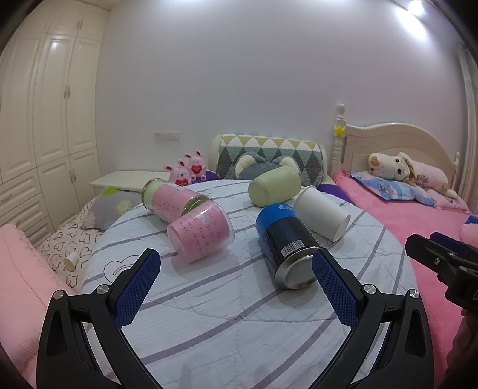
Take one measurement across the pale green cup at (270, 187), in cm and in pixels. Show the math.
Real size: about 12.4 cm
Edges: (248, 195), (300, 178)
Size in pixels = sqrt((300 - 248)^2 + (195 - 178)^2) = 55 px
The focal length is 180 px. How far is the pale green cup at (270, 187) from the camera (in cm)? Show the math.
Depth = focal length * real size / size in pixels = 180 * 12.4 / 55 = 40.6 cm
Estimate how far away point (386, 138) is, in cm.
101.4
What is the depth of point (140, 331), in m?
0.121
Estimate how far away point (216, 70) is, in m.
1.108
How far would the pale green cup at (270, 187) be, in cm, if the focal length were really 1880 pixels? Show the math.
Depth = focal length * real size / size in pixels = 1880 * 12.4 / 55 = 423.9 cm
